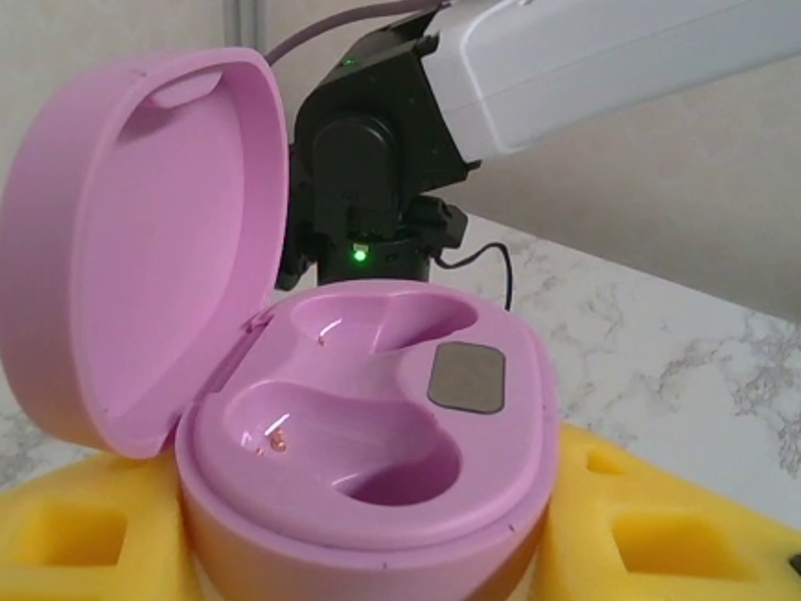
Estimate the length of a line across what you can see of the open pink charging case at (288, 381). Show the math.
Physical size ≈ 6.7 cm
Endpoints: (33, 123), (504, 598)
Size in pixels = √((504 - 33)² + (598 - 123)²) = 669 px
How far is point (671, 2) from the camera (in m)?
0.239
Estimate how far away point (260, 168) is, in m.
0.118
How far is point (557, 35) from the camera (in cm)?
25.4
